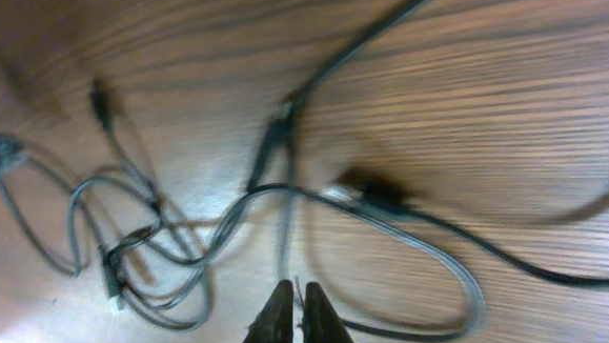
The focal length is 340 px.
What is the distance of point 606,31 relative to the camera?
0.09 meters

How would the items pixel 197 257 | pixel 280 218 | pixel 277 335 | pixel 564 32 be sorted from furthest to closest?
pixel 197 257, pixel 280 218, pixel 564 32, pixel 277 335

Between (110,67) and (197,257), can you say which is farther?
(197,257)

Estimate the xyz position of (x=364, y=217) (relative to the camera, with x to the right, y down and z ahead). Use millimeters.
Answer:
(25, 19, 143)

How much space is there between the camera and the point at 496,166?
112 millimetres

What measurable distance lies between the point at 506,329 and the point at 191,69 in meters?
0.17

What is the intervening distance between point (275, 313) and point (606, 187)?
0.337ft

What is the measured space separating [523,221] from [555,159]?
0.02 m

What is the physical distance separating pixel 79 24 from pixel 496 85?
0.648 feet

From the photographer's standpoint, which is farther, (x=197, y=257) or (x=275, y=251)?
(x=197, y=257)

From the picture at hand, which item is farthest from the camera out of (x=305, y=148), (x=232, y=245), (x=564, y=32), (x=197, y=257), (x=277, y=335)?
(x=197, y=257)

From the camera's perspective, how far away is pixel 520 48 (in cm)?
9.7

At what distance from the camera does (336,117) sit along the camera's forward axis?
131 millimetres

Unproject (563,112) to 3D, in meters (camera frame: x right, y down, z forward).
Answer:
(0.075, -0.017, 0.098)

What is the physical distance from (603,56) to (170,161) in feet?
0.59

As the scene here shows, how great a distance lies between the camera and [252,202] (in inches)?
6.67

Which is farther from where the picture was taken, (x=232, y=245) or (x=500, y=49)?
(x=232, y=245)

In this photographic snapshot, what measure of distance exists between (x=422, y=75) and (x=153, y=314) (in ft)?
0.87

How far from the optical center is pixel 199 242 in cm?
20.3

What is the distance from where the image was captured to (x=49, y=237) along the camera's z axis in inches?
11.96

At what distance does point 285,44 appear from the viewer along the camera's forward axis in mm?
129

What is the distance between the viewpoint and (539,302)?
0.404ft

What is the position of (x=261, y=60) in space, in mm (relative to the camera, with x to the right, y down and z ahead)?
(-17, -44, 136)
